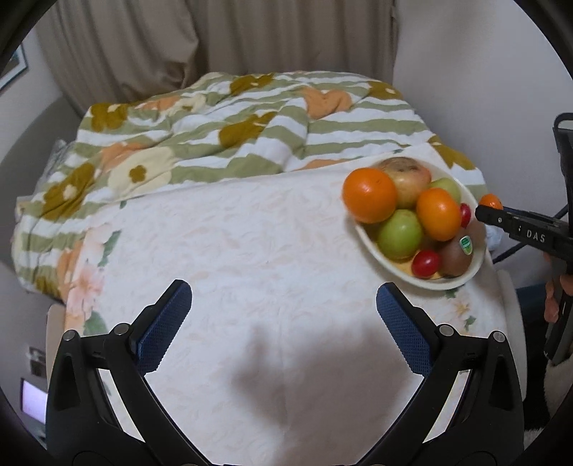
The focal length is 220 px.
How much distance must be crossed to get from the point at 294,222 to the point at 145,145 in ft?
2.509

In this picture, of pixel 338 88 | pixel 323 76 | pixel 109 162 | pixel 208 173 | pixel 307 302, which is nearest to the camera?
pixel 307 302

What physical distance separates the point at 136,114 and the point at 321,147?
0.815 m

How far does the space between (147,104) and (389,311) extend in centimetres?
115.3

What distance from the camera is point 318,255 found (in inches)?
9.65

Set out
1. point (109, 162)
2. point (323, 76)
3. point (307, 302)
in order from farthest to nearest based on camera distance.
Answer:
point (323, 76)
point (109, 162)
point (307, 302)

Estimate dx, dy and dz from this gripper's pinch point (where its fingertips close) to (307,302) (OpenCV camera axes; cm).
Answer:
(2.3, 5.1, 8.6)

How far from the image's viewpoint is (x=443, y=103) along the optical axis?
680 millimetres

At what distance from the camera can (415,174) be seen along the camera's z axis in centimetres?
21.3

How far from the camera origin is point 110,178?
592 millimetres

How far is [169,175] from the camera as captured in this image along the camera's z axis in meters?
0.623

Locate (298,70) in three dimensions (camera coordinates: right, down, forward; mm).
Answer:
(79, -864, 1077)

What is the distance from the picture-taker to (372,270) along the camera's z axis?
0.751 feet

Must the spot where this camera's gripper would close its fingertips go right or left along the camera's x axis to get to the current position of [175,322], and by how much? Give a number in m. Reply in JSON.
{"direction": "left", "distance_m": 0.051}

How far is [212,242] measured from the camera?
26.4 centimetres

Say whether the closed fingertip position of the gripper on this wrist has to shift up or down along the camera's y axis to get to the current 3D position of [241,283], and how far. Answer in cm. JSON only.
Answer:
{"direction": "down", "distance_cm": 3.5}

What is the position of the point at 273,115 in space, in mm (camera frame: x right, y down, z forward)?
(-43, -368, 722)

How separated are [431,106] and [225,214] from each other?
104.8 cm

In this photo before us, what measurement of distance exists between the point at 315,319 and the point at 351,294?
0.151 feet

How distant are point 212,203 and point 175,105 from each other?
815mm

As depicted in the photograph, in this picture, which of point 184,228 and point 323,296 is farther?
point 184,228

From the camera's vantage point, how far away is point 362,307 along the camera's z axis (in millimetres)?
207

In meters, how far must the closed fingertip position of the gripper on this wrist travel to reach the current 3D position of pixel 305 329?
0.104

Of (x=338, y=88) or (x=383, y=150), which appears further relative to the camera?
(x=338, y=88)

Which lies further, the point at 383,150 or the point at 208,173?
the point at 208,173

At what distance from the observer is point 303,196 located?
294 mm

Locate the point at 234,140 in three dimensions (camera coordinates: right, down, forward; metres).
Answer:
(-0.159, -0.246, 0.647)
